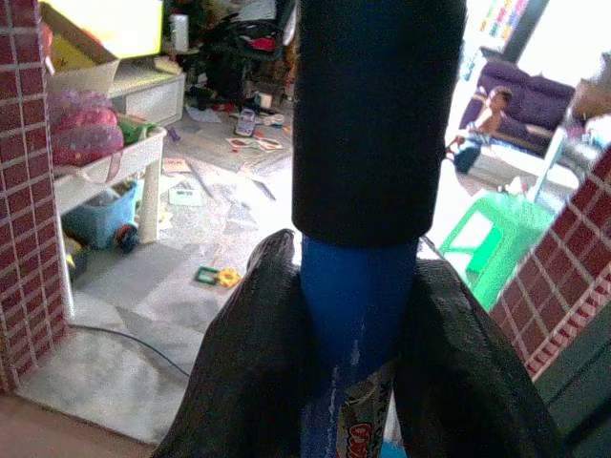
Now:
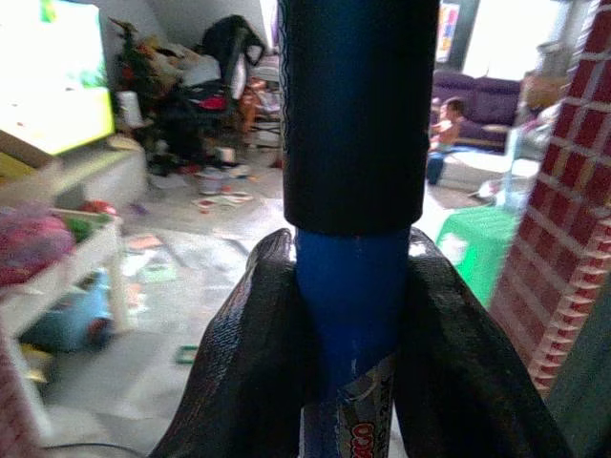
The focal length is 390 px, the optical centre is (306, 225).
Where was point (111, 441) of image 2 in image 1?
[129, 333]
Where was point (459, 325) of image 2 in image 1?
on the gripper
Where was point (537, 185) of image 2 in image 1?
[609, 155]
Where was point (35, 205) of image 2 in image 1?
[94, 97]
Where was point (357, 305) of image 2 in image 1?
moved
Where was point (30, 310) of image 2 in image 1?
[79, 194]
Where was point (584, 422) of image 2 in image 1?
[597, 382]
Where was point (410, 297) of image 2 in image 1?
on the gripper
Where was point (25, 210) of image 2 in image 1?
[85, 99]
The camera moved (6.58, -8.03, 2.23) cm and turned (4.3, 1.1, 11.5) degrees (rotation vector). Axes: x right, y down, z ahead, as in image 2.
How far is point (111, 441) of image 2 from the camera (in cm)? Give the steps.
Same point in image 1: (129, 333)
Lens distortion: small
Corrected for the turn = (129, 333) rotated by (-4.3, -1.1, -11.5) degrees = (144, 402)
Disparity in y = 402 - 441 = -39 px
Pixels from centre = 402 - 225 = 177 px
Depth = (focal length · move down - pixels from centre · move ahead) / disparity = (390 · (-8.03) - 177 · 2.23) / (-39) = (-3131.7 - 394.71) / (-39) = -3526.41 / (-39) = 90.4 cm
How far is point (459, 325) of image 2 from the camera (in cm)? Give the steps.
Same point in image 1: it moves with the camera, so can't triangulate
Estimated depth ≈ 6.2 cm
